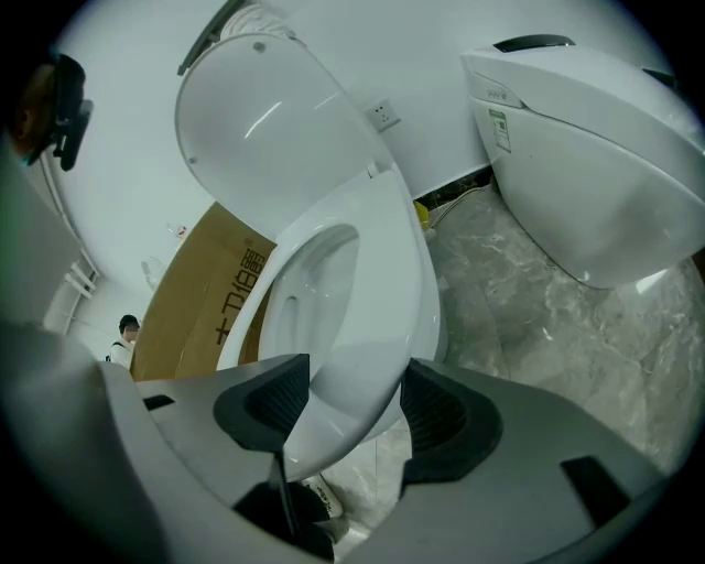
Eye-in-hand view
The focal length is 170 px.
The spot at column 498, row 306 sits 39.0 cm from the camera.
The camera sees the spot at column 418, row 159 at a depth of 52.0 cm.
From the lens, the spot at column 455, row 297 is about 48.4 cm away.
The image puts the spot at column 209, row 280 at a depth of 40.7 cm.
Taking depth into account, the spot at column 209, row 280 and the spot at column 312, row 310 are 33.3 cm apart.
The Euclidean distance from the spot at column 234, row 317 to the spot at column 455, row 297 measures 69.2 cm.
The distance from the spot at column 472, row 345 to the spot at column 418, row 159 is 65.0 cm.
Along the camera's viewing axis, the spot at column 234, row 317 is 43.4 cm out.
